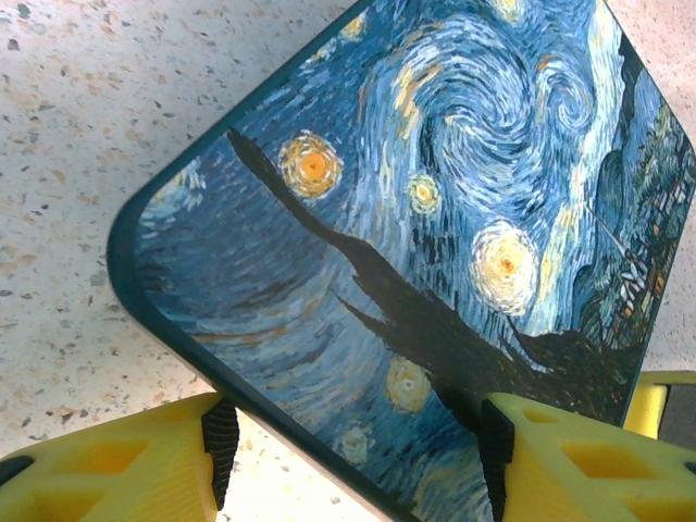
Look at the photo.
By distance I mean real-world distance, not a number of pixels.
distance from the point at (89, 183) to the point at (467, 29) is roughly 4.6 in
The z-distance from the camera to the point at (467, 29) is 4.2 in.
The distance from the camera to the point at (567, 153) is 4.8 in.
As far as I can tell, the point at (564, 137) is 4.8 in from the camera.
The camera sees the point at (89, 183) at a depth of 5.1 in.
